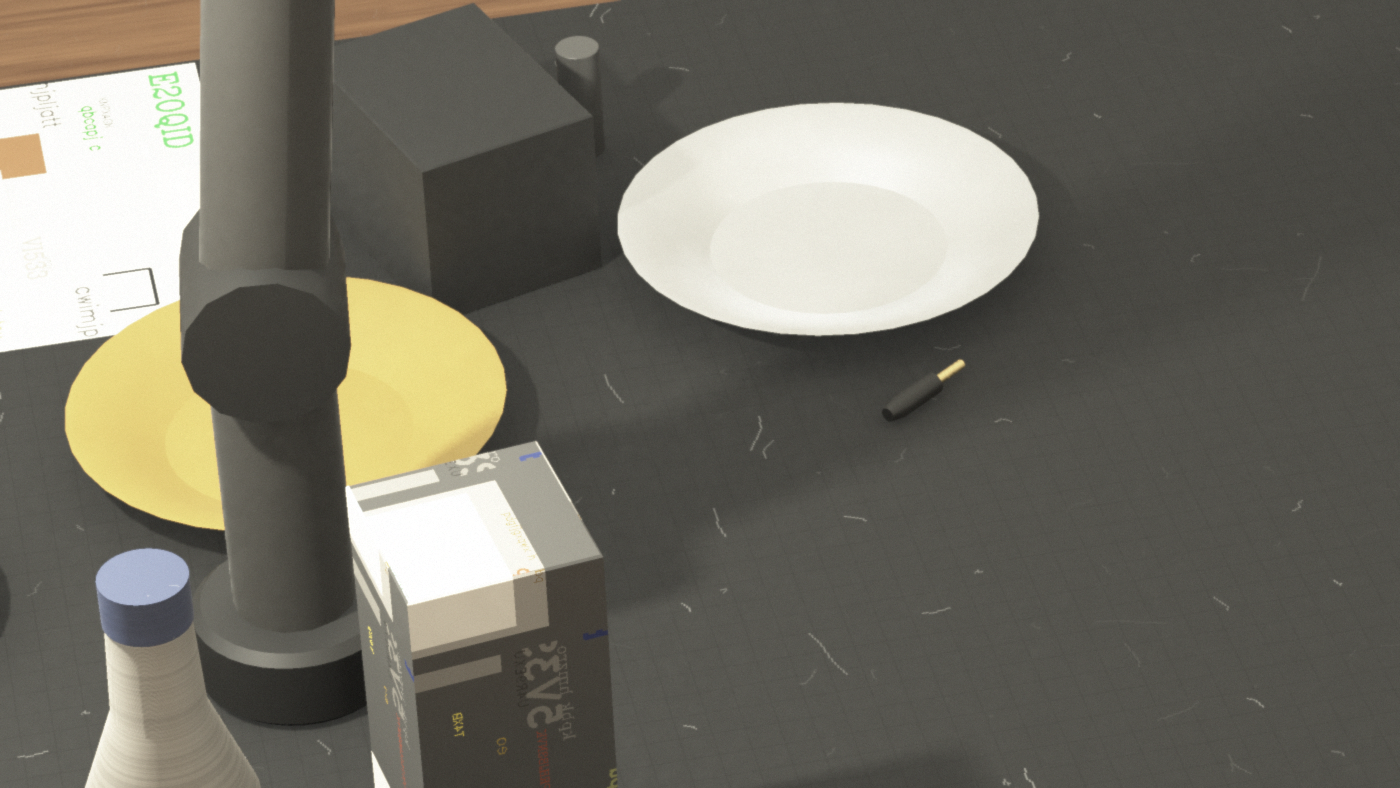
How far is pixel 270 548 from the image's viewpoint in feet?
6.239

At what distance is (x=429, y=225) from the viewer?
83.52 inches

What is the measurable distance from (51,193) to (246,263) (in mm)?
437

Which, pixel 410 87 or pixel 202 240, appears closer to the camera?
pixel 202 240

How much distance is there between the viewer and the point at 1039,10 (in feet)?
7.679

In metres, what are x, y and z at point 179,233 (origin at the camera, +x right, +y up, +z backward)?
(-0.227, 0.070, -2.215)

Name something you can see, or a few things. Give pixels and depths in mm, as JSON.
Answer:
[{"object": "plug", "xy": [919, 393], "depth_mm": 2082}, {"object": "plate", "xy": [828, 219], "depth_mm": 2197}]

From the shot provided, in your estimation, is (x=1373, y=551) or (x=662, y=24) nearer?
(x=1373, y=551)

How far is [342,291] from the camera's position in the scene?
1856 millimetres

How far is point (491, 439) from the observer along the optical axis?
81.93 inches

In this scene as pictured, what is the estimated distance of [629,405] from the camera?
6.880ft

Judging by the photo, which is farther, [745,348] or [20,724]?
[745,348]

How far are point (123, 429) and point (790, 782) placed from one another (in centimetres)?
35.1

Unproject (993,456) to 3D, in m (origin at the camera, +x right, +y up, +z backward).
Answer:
(0.119, -0.025, -2.058)

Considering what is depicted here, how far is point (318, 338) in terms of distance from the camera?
6.024ft

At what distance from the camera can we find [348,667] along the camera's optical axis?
192.1cm

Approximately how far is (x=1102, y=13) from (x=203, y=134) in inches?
25.24

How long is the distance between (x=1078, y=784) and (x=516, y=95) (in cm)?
43.7
